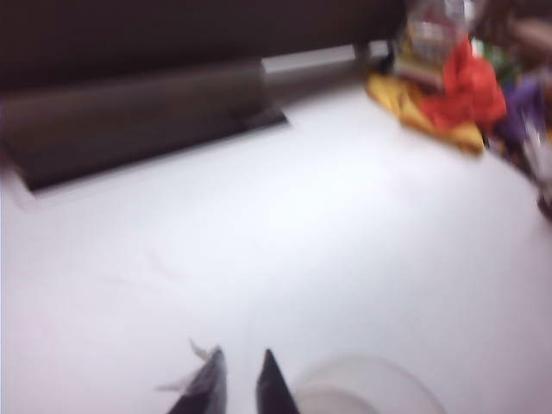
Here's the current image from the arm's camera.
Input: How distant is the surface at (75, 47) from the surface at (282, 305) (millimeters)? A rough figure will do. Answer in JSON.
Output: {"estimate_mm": 365}
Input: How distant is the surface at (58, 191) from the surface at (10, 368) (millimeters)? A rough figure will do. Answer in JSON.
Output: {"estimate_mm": 186}
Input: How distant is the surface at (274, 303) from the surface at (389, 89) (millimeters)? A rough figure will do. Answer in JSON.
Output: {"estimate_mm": 518}
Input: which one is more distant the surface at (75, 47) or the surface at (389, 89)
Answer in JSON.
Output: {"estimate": "surface at (389, 89)"}
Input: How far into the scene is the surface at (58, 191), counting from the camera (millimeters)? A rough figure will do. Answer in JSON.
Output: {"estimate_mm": 423}
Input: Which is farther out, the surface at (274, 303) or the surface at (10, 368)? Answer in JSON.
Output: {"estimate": "surface at (274, 303)"}
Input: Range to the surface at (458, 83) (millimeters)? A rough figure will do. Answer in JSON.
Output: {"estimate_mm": 718}
